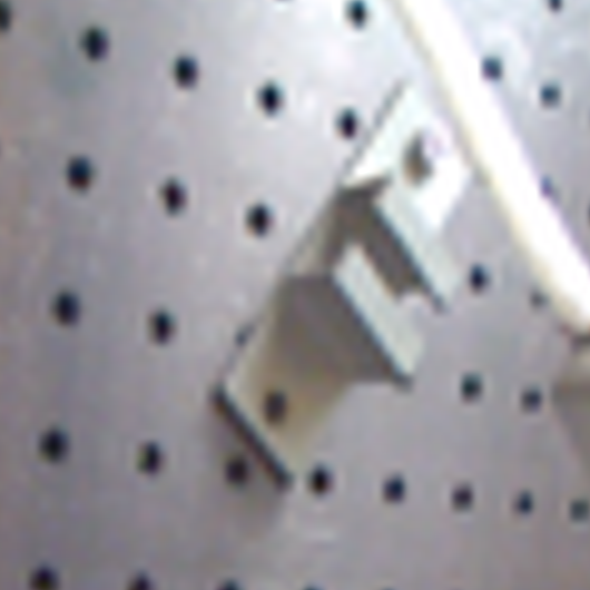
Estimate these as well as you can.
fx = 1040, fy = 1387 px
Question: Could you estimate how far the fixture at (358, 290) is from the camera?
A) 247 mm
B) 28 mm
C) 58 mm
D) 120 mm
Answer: A) 247 mm

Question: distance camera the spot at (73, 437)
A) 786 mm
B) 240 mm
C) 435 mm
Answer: B) 240 mm

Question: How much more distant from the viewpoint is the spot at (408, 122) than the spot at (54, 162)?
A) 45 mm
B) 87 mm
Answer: A) 45 mm

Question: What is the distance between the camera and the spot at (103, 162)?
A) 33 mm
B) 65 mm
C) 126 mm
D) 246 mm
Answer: D) 246 mm

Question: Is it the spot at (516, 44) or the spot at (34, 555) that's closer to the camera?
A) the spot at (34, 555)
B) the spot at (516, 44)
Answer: A) the spot at (34, 555)

